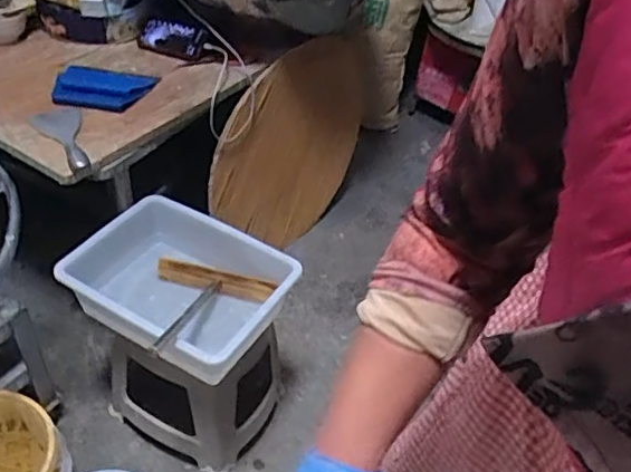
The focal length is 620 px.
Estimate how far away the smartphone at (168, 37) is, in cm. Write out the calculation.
Edge pixels: (140, 32), (205, 46)
Actual span across the view ≈ 14.6 cm
Span in the image = √((205 - 140)² + (46 - 32)²) = 66 px
Distance = focal length × actual span / span in the image = 620 × 14.6 / 66 = 137.2 cm
